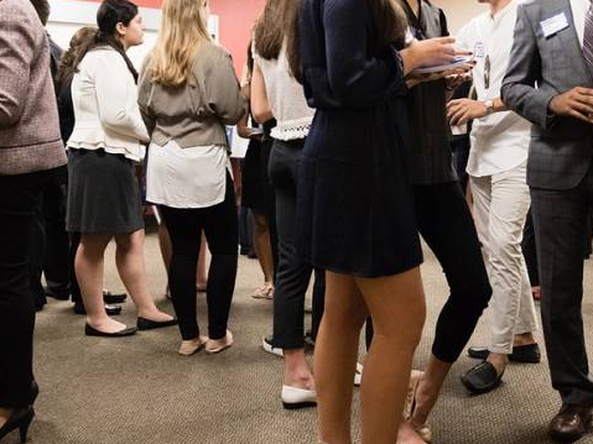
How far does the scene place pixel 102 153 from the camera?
3.44 meters

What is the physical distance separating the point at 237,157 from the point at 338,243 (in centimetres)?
488

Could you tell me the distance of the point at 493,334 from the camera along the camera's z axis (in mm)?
2903

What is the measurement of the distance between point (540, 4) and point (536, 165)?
19.4 inches

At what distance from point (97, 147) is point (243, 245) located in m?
2.27

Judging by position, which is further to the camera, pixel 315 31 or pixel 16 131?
pixel 16 131

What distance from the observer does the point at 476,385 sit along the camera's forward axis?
9.13 ft

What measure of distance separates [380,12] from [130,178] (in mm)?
2106

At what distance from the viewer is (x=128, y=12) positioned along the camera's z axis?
11.1 feet

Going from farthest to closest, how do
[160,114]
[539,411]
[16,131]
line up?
[160,114], [539,411], [16,131]

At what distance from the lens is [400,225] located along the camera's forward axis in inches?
65.4

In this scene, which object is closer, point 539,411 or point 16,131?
point 16,131

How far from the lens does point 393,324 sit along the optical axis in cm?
172

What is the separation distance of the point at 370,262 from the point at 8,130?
110 cm

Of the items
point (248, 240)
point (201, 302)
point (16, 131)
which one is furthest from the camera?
point (248, 240)

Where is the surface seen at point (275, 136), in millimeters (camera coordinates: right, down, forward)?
(-70, -285, 2588)

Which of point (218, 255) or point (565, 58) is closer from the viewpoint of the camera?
point (565, 58)

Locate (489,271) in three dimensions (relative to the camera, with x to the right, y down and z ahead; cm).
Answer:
(74, 18, 303)

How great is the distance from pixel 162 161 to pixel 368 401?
1.60m

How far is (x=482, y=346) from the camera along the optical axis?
3316 millimetres

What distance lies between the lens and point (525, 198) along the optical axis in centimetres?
287

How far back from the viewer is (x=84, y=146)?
11.3 feet

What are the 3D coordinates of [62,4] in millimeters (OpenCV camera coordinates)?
(-2422, -2251, 7911)
